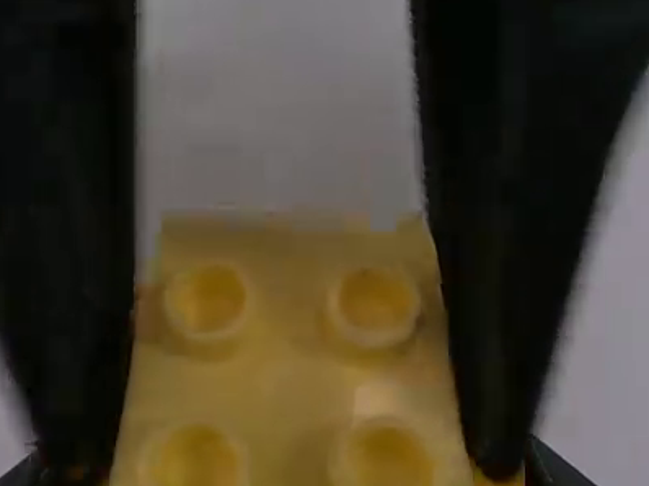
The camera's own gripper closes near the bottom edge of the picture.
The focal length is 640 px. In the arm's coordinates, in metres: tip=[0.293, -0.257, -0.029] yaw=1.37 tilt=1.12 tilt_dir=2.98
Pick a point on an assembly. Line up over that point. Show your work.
Assembly: pixel (294, 387)
Going straight down, the gripper lands at: (283, 468)
Offset right in the image ~ 0.005 m
Offset up in the image ~ -0.004 m
Image right, in the arm's axes = (cos(yaw), sin(yaw)) = (cos(1.37), sin(1.37)) = (0.199, 0.980)
Image up, in the arm's axes = (-sin(yaw), cos(yaw)) = (-0.980, 0.199)
Move = offset right * image right + offset up * image up = 0.005 * (0.199, 0.980) + (-0.004) * (-0.980, 0.199) = (0.005, 0.004) m
Target = tip + move = (0.293, -0.257) + (0.005, 0.004) = (0.298, -0.253) m
Length of the move = sqrt(0.005**2 + 0.004**2) = 0.006 m
Lined up before moving (within 0.02 m)? 0.006 < 0.02, so yes
